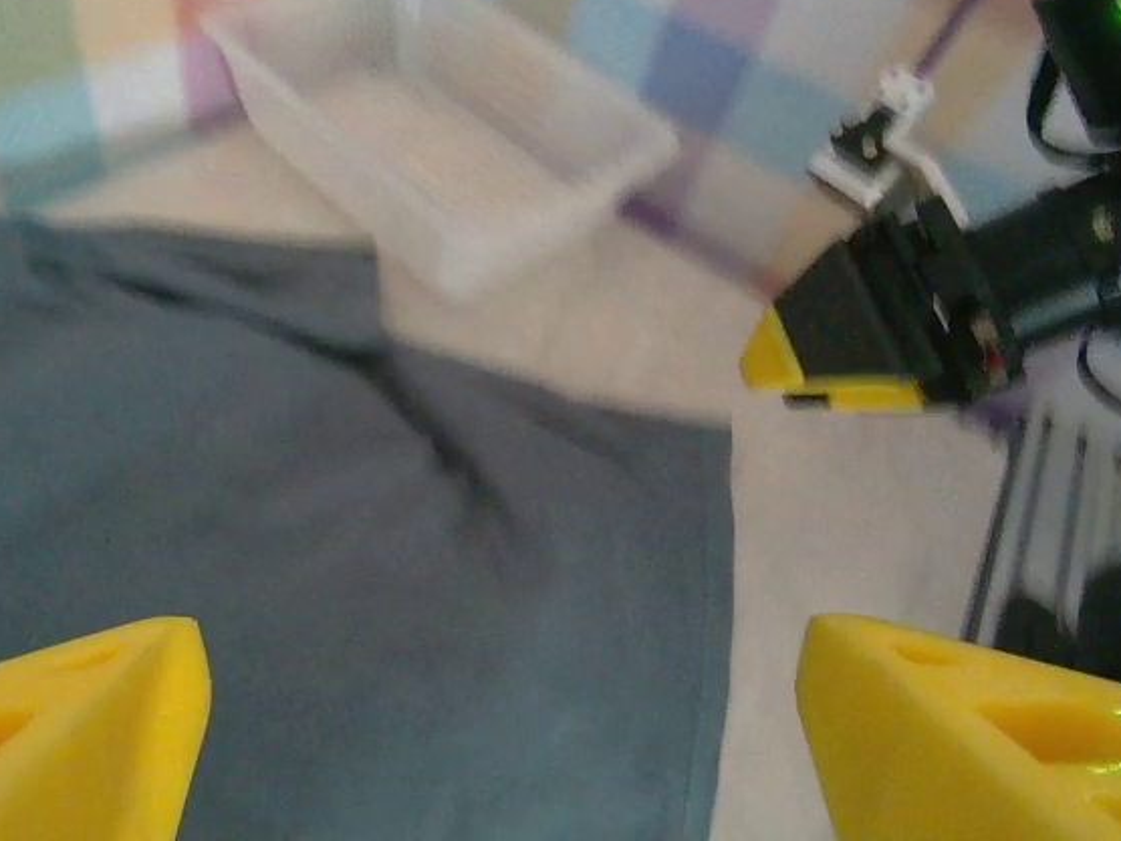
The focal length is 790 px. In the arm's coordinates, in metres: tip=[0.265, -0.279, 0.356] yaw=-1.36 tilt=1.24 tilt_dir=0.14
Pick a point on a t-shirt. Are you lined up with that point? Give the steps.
T-shirt: at (265, 539)
Going straight down, the gripper lands: below the image
Gap right in the image ≈ -0.081 m
Gap up in the image ≈ 0.205 m
Image right, in the arm's axes = (cos(yaw), sin(yaw)) = (cos(-1.36), sin(-1.36)) = (0.209, -0.978)
Image up, in the arm's axes = (-sin(yaw), cos(yaw)) = (0.978, 0.209)
Move = gap right * image right + gap up * image up = -0.081 * (0.209, -0.978) + 0.205 * (0.978, 0.209) = (0.184, 0.122) m
Goal = tip + move = (0.265, -0.279) + (0.184, 0.122) = (0.449, -0.157) m
Length of the move = sqrt(0.184^2 + 0.122^2) = 0.221 m
Lined up (within 0.02 m)? 0.221 >= 0.02, so no
